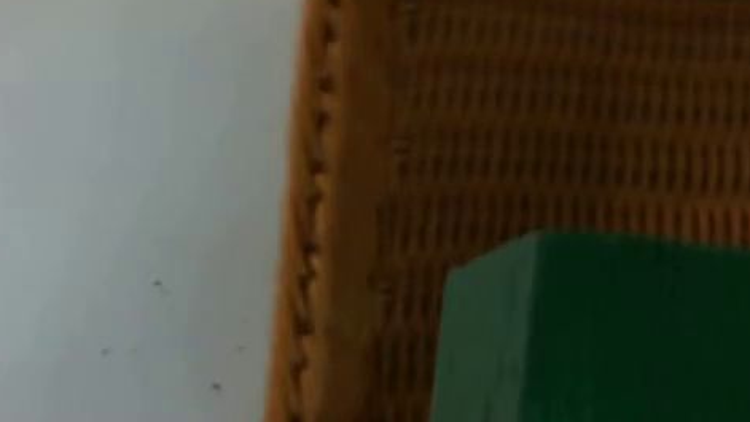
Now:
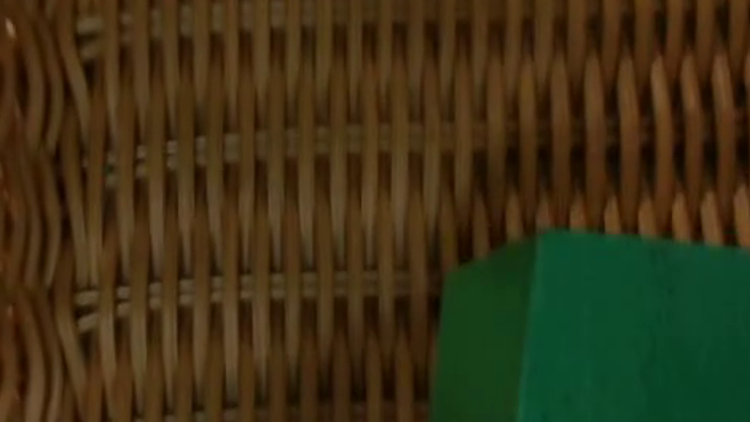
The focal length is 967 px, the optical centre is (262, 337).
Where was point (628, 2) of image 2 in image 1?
[685, 165]
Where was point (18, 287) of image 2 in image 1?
[361, 269]
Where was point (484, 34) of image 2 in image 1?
[610, 172]
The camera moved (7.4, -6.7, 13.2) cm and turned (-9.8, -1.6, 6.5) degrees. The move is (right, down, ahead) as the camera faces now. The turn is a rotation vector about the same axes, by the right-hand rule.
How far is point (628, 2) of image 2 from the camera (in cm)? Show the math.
Match in image 1: (685, 165)
Lens distortion: small
Corrected for the turn = (685, 165) rotated by (9.8, 1.6, -6.5) degrees = (707, -69)
Shift in x = 707 - 628 = 79 px
Pixels from centre = 707 - 262 = 445 px
Depth = (focal length · move right - pixels from centre · move ahead) / shift = (967 · 7.4 - 445 · 13.2) / 79 = (7155.8 - 5874) / 79 = 1281.8 / 79 = 16.2 cm
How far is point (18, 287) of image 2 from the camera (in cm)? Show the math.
Match in image 1: (361, 269)
Lens distortion: small
Corrected for the turn = (361, 269) rotated by (9.8, 1.6, -6.5) degrees = (373, 86)
Shift in x = 373 - 18 = 355 px
Pixels from centre = 373 - 262 = 111 px
Depth = (focal length · move right - pixels from centre · move ahead) / shift = (967 · 7.4 - 111 · 13.2) / 355 = (7155.8 - 1465.2) / 355 = 5690.6 / 355 = 16.0 cm
